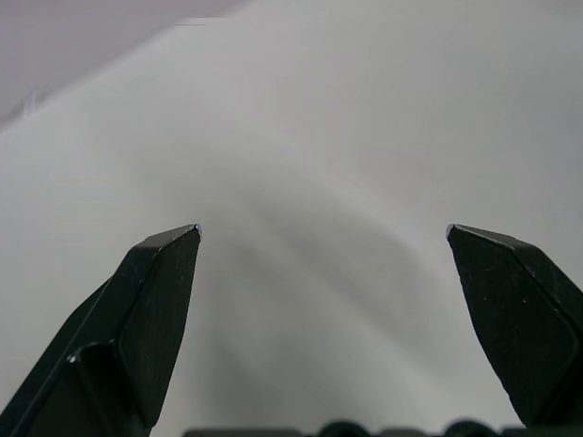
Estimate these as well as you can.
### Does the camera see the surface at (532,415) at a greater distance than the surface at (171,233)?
No

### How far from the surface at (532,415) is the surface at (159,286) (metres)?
0.074 m

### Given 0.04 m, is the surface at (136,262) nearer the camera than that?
No

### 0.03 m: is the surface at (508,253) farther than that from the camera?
Yes

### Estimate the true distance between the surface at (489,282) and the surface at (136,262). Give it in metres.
0.074 m

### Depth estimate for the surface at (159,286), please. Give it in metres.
0.073 m

